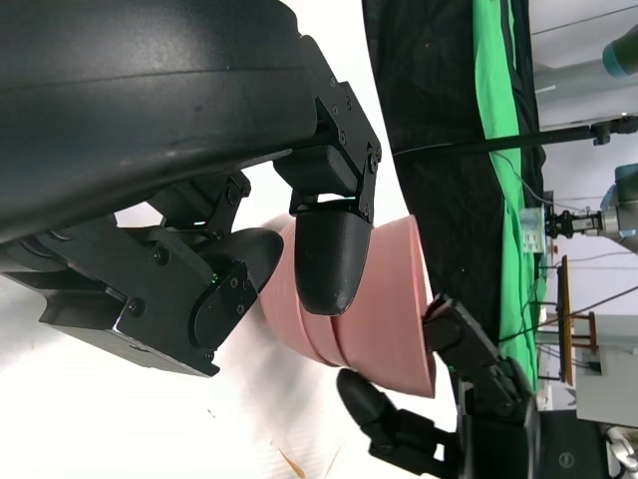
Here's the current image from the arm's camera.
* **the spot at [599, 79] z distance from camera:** 160.4 centimetres
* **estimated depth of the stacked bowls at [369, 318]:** 23.2 centimetres
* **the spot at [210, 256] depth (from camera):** 11.6 centimetres
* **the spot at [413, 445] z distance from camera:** 24.3 centimetres
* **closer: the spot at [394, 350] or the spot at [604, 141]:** the spot at [394, 350]
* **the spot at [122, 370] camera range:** 20.7 centimetres
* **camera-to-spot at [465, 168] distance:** 84.5 centimetres
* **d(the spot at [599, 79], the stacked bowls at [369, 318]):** 189.5 centimetres
